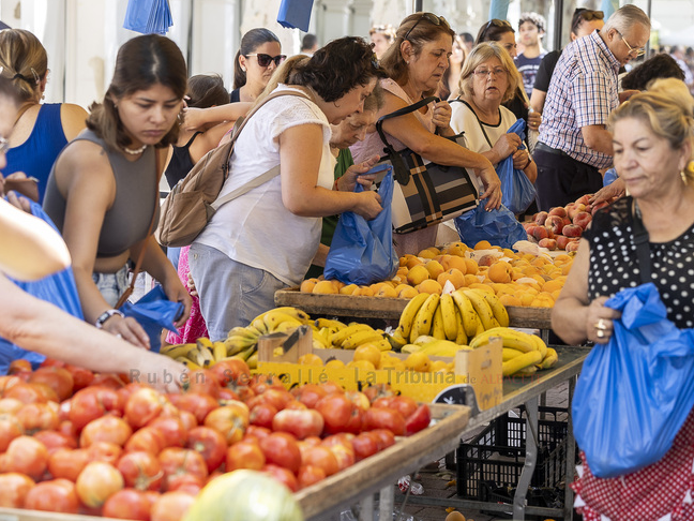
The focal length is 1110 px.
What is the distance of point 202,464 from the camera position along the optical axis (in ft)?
6.93

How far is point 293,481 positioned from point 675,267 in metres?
1.29

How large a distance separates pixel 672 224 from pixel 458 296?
1.10 m

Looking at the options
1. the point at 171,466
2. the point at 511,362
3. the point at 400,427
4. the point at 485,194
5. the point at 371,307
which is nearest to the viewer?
the point at 171,466

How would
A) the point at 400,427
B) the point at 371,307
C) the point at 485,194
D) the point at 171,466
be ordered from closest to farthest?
the point at 171,466
the point at 400,427
the point at 371,307
the point at 485,194

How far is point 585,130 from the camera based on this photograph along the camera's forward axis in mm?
6443

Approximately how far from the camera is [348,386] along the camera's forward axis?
303 cm

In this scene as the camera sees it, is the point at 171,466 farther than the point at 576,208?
No

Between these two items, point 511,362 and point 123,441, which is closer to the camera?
point 123,441

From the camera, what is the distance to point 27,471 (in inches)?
81.2

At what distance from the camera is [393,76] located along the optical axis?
525cm

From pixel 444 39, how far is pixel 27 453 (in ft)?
11.9

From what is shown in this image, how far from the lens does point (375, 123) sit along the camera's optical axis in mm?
5052

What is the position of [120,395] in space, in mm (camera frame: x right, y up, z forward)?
(-476, -282, 2329)

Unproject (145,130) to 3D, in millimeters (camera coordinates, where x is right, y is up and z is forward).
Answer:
(-566, 365, 3088)

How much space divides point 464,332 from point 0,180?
181cm

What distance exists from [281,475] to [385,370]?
0.95 metres

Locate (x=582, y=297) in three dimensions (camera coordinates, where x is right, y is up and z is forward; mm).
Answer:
(657, -103, 3104)

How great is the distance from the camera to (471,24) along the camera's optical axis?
2677 centimetres

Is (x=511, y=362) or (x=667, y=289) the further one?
(x=511, y=362)

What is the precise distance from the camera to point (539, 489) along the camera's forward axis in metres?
4.47

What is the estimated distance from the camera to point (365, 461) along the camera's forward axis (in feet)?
7.78

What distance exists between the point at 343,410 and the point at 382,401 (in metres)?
0.17
